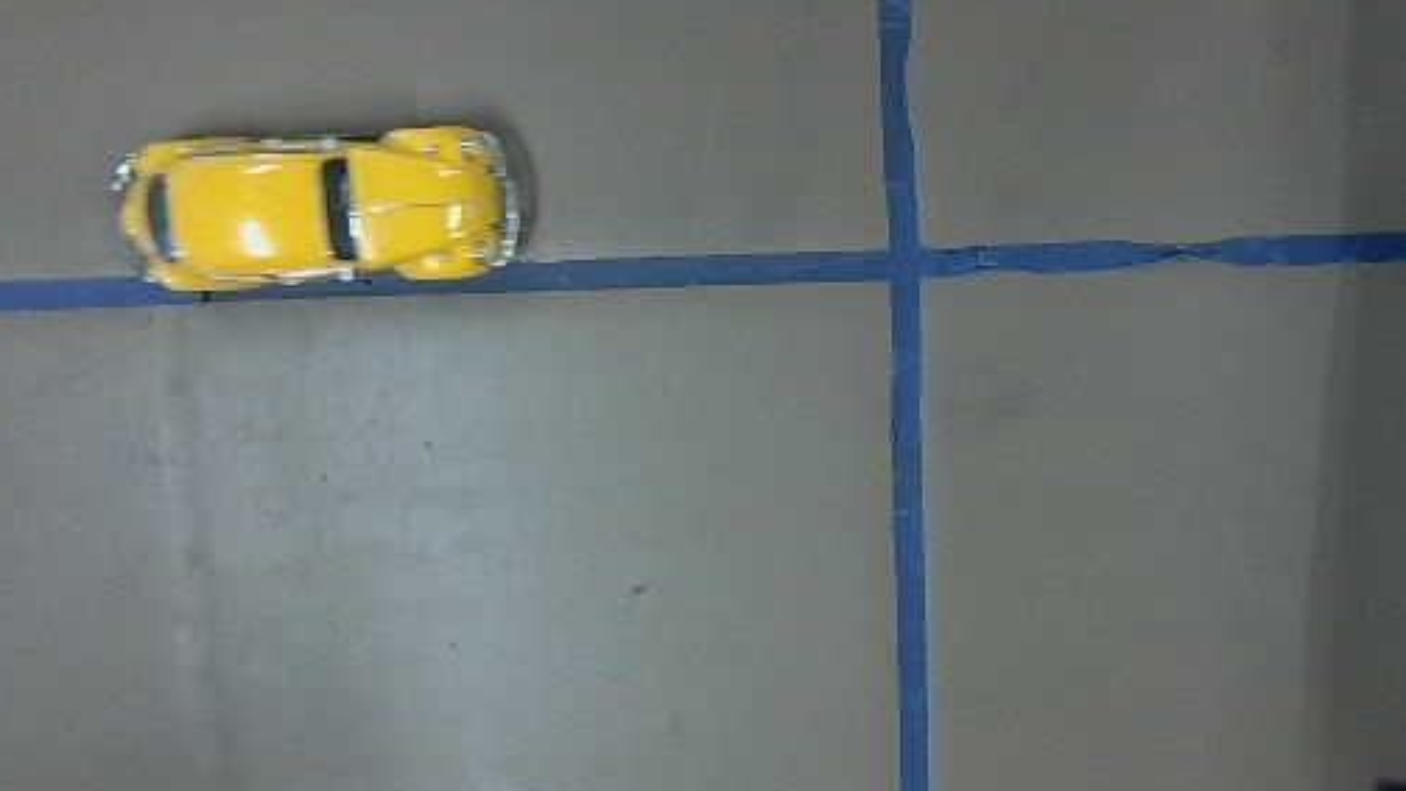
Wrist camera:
[request] Quick one: is the car at (322, 211) under 8 centimeters wide? True or false?
[reply] True
[request] How far does the car at (322, 211) lie from the point of view of this shot, in centimetres?
[reply] 39.8 centimeters
[request] Compute the real length of the car at (322, 211). Measure in centimetres.
[reply] 12.9 centimeters
